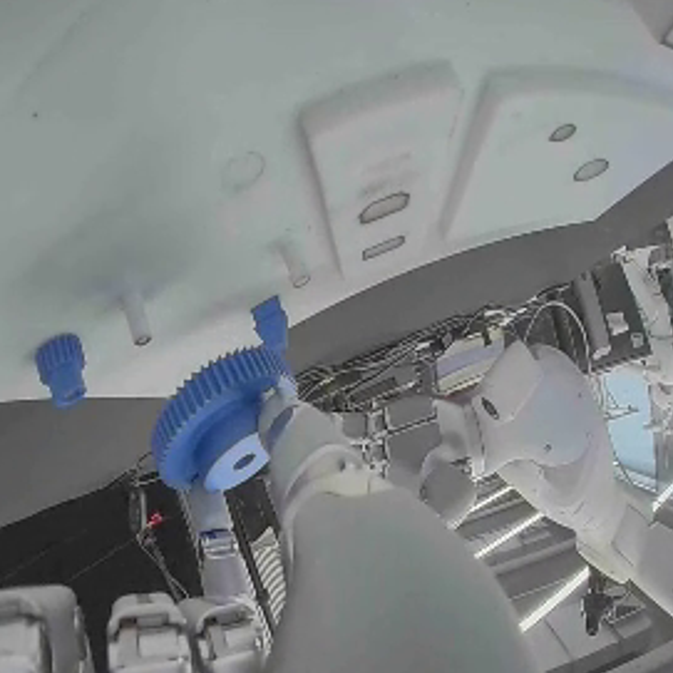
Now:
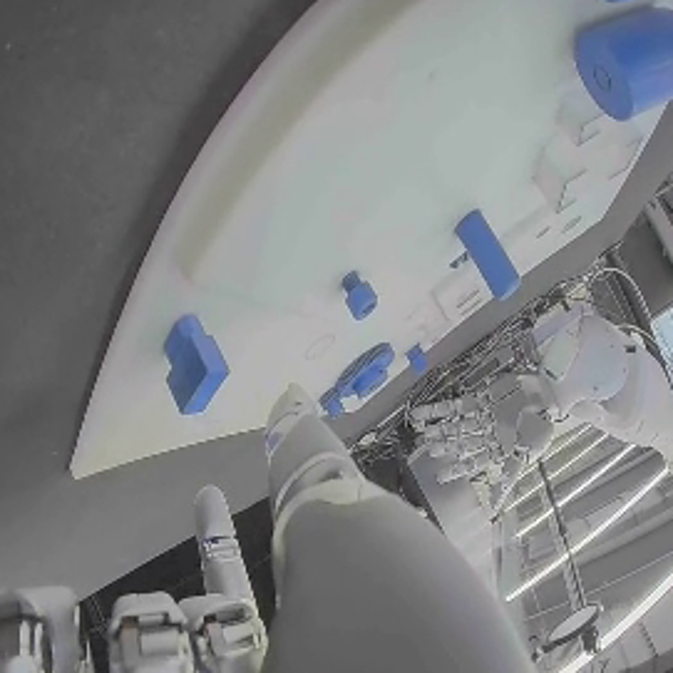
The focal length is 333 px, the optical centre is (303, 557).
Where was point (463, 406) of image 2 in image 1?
[340, 424]
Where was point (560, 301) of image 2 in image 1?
[481, 332]
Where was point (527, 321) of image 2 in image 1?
[439, 343]
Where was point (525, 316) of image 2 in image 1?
[437, 336]
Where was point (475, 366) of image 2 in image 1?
[367, 379]
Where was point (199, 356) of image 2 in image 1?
moved
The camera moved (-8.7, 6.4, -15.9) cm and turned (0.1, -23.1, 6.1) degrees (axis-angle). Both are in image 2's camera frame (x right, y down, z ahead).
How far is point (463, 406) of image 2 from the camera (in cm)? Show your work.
In image 1: (340, 424)
Lens distortion: too large to triangulate
Depth ≈ 43.5 cm
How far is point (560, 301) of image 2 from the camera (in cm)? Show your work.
In image 1: (481, 332)
Lens distortion: too large to triangulate
Depth ≈ 48.2 cm
